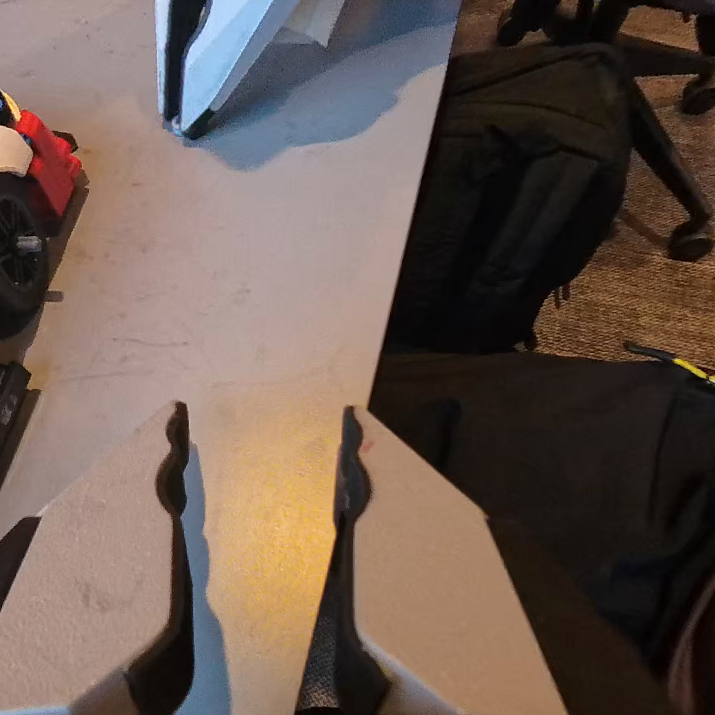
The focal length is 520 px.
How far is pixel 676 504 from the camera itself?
25.2cm

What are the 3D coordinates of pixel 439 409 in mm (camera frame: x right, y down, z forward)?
(42, 31, 295)

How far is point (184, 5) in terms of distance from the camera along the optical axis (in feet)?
0.69

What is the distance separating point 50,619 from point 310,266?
15.8 centimetres

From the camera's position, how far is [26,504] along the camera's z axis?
144 millimetres

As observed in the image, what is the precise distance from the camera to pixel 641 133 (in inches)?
43.11

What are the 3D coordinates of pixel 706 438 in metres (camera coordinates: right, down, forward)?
(0.159, 0.043, 0.275)

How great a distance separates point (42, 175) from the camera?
0.18 metres

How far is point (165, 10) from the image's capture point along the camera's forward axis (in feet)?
0.68

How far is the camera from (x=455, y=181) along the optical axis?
65.5 centimetres

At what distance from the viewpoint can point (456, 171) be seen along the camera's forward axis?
649 millimetres

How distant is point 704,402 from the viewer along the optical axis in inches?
11.39

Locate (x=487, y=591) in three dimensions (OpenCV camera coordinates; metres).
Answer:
(0.019, 0.036, 0.078)
